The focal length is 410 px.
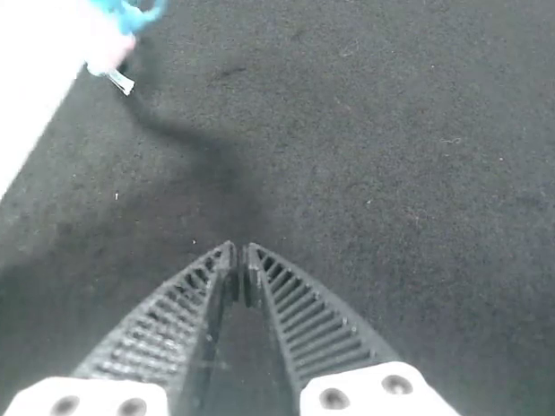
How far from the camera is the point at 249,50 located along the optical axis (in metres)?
0.269

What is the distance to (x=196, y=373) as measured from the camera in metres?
0.091

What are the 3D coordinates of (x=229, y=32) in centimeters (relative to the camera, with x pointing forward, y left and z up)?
(27.9, 3.3, 12.0)

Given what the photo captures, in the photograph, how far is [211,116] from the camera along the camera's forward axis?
251mm

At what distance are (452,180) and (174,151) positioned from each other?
15.6cm

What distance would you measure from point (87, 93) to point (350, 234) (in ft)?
0.667

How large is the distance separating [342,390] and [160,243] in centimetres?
16.1

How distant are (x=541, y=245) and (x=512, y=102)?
0.081 metres

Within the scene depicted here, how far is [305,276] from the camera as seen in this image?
0.370 ft

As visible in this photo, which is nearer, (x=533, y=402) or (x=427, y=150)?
(x=533, y=402)

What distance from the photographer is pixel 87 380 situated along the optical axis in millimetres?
78

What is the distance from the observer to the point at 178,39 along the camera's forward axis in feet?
0.933

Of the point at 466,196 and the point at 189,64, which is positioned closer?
the point at 466,196

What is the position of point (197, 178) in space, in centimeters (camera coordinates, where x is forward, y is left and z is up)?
(23.2, 4.6, 1.7)

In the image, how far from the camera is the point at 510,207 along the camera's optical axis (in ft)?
0.645

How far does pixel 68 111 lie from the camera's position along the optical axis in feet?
0.894

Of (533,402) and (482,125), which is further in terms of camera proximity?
(482,125)

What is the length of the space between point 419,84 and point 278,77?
0.275ft

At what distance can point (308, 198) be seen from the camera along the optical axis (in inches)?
8.49

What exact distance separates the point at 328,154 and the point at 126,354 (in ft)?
0.533

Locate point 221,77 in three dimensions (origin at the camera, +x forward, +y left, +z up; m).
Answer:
(0.263, 0.037, 0.085)
